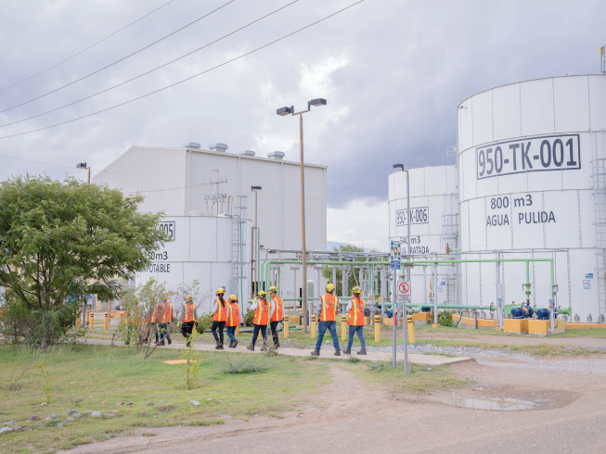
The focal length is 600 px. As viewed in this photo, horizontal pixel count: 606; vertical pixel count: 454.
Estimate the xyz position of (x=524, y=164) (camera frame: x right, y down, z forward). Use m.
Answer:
(10.00, -2.82, 26.55)

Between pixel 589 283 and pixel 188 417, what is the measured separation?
21.6 metres

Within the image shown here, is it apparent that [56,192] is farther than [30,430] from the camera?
Yes

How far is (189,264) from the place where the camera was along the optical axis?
31074 millimetres

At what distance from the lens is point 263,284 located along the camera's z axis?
28801 mm

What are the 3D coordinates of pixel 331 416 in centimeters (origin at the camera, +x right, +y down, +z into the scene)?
(43, 279, 893)

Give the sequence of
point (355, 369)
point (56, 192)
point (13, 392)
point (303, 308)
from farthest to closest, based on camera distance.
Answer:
point (303, 308) → point (56, 192) → point (355, 369) → point (13, 392)

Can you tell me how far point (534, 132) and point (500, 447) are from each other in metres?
22.3

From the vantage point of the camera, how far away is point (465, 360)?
1460cm

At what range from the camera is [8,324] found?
18681mm

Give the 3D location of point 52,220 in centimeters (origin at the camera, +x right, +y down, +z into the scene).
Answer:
(-705, -20, 1722)

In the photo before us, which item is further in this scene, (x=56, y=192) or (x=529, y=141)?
(x=529, y=141)

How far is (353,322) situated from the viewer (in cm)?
1561

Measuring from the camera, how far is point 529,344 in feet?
62.1

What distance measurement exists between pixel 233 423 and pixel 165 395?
248cm

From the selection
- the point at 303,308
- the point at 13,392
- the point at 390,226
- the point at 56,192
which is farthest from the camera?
the point at 390,226

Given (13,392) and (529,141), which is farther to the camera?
(529,141)

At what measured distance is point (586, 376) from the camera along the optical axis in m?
12.5

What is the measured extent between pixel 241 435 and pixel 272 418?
1070mm

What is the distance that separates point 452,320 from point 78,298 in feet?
55.5

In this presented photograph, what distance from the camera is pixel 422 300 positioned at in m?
40.9

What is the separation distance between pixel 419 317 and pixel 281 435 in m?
23.0

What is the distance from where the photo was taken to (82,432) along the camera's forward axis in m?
7.90
